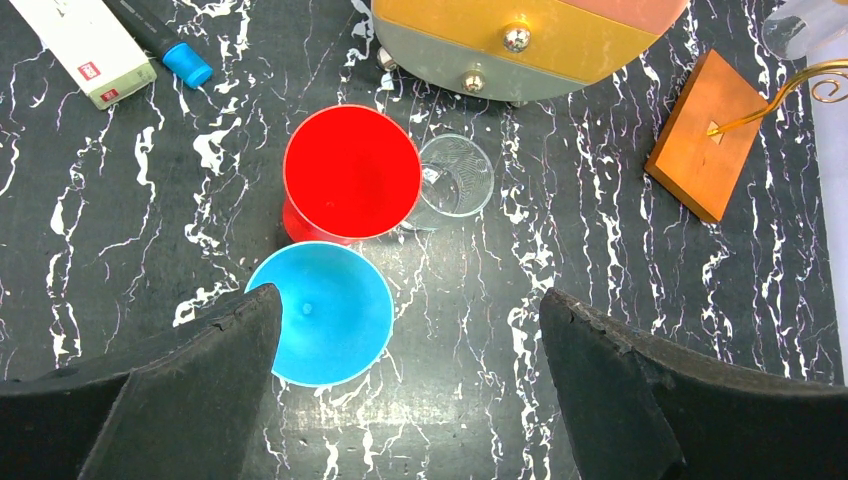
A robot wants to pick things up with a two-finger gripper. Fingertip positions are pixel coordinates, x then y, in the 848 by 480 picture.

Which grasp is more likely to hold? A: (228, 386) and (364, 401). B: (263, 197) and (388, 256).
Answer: B

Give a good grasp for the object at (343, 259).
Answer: [[272, 231], [386, 258]]

